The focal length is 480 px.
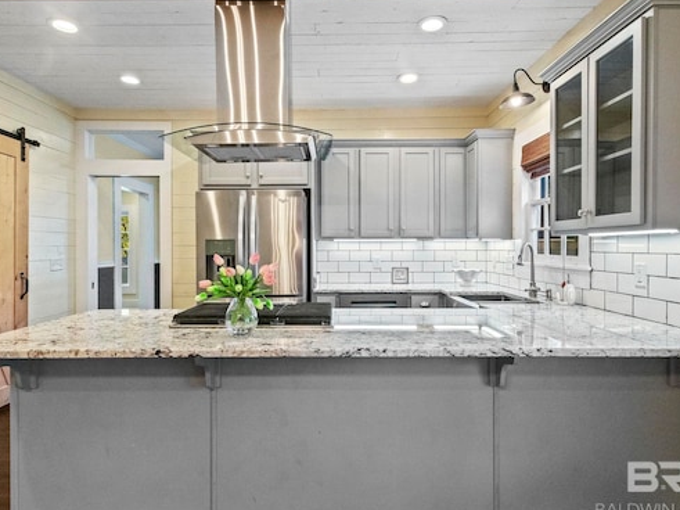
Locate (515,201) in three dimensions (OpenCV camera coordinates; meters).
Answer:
(1.50, -0.45, 4.15)

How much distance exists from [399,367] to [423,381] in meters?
0.12

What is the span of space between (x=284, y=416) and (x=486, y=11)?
2552 mm

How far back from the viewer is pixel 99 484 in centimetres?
200

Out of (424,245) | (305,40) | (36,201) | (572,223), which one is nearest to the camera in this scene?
(572,223)

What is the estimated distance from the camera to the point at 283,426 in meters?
2.02

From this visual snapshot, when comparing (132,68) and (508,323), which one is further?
(132,68)

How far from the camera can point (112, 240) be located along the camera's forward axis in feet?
18.4

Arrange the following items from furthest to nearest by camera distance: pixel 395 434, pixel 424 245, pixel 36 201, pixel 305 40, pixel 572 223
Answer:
pixel 424 245, pixel 36 201, pixel 305 40, pixel 572 223, pixel 395 434

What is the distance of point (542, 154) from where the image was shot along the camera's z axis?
3.52 m

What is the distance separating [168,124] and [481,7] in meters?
3.17

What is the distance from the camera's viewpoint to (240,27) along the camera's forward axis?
7.47ft

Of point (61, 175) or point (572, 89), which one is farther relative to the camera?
point (61, 175)

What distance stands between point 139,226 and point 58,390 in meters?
5.48

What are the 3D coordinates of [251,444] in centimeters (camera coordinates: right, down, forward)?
(-38, 80, 202)

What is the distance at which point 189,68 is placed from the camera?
3698 mm

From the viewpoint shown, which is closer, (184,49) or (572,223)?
(572,223)

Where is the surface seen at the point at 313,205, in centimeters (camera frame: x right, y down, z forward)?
(-25, -45, 444)

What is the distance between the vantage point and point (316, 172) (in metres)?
4.46

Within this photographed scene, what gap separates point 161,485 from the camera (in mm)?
2010

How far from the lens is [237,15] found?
227 cm

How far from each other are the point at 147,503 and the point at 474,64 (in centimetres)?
353

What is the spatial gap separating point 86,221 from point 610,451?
15.2 feet
